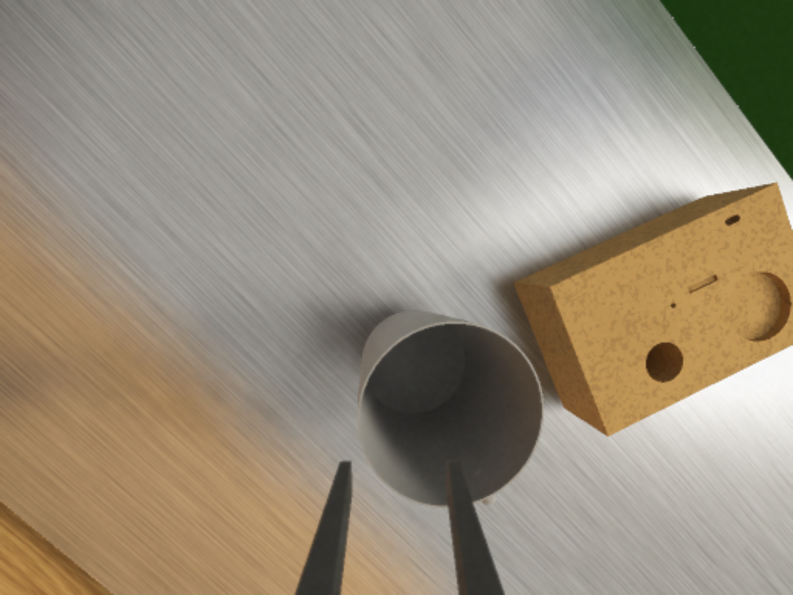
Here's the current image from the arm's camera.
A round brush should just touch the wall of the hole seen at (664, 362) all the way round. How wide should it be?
29 millimetres

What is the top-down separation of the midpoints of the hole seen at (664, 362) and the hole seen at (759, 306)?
82 millimetres

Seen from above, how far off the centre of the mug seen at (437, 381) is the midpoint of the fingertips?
43 millimetres

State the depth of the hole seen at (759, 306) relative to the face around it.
8 millimetres

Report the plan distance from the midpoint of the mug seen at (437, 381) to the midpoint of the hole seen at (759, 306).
247 millimetres

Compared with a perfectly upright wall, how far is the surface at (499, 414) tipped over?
3°

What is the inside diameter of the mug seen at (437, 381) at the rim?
97 millimetres

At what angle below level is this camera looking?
82°

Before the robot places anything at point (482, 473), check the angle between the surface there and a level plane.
87°

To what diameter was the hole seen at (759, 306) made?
51 millimetres

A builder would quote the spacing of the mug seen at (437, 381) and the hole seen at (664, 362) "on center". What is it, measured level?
170 millimetres

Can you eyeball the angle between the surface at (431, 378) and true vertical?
90°

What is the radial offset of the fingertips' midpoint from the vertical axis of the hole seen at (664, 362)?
210 millimetres

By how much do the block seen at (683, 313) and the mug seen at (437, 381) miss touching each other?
55 millimetres

